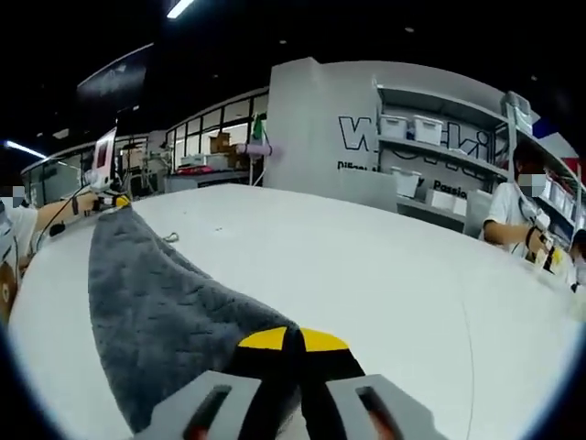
The scene depth at the spot at pixel <351, 147> is 2.25 metres.
Comparing the spot at pixel <340, 260> with the spot at pixel <400, 200>, the object at greater depth is the spot at pixel <400, 200>.
Between the spot at pixel <341, 258> and the spot at pixel <274, 139>, the one more in the foreground is the spot at pixel <341, 258>.
